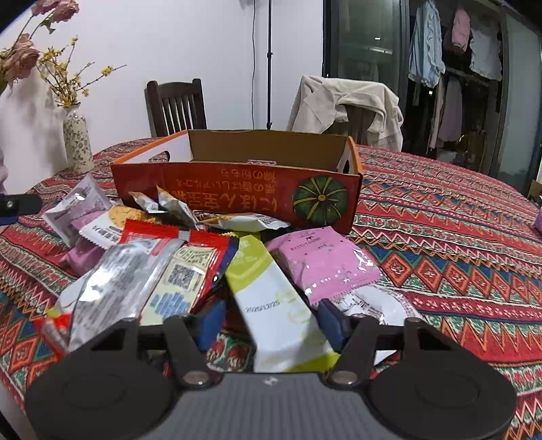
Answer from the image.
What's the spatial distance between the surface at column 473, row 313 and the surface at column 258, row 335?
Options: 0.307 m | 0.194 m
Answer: 0.194 m
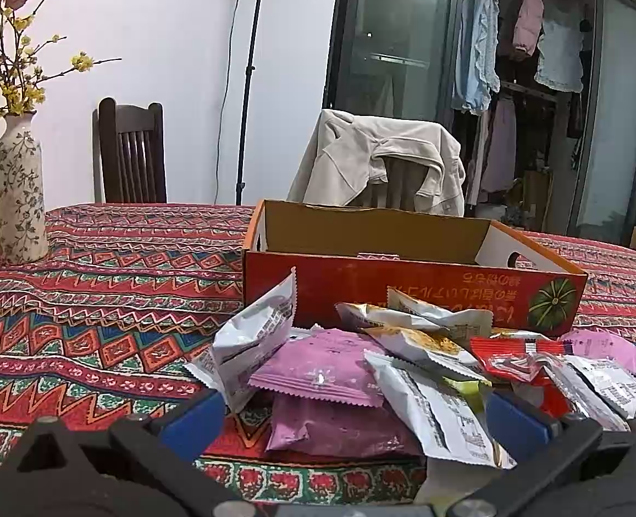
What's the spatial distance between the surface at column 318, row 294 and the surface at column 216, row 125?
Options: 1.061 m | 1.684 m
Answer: 1.684 m
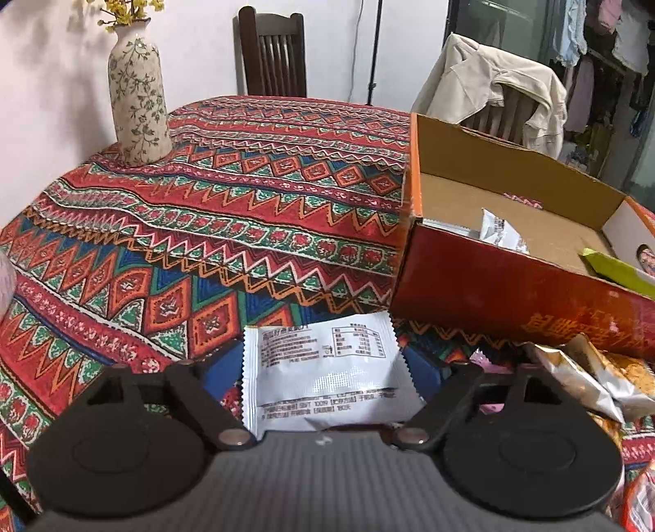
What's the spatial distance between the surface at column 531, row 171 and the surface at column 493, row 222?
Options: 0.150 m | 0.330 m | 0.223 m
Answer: 0.150 m
